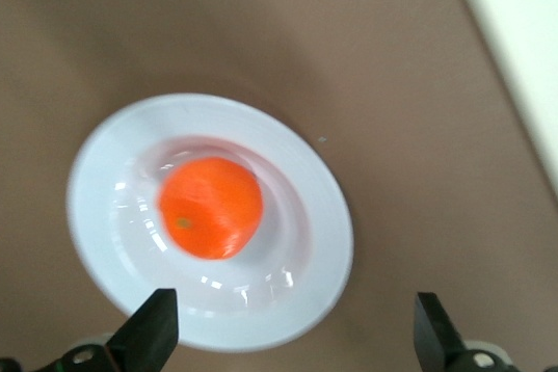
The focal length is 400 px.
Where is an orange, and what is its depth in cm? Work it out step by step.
Location: (209, 202)
Edges: (196, 160), (229, 255)
Apparent size = sqrt((229 - 196)**2 + (255 - 160)**2) = 101 px
Physical size ~ 6.8 cm
Distance = focal length * physical size / apparent size = 400 * 6.8 / 101 = 26.9 cm
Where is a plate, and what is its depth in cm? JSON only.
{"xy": [253, 300], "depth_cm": 33.0}
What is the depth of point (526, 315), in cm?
32.9
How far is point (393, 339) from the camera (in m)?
0.353
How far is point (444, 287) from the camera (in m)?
0.330
